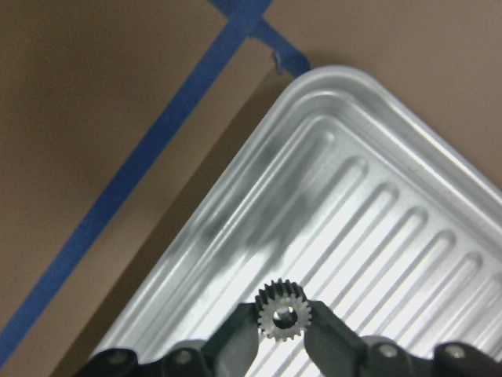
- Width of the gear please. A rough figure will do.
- 19 mm.
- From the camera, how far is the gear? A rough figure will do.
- 136 mm.
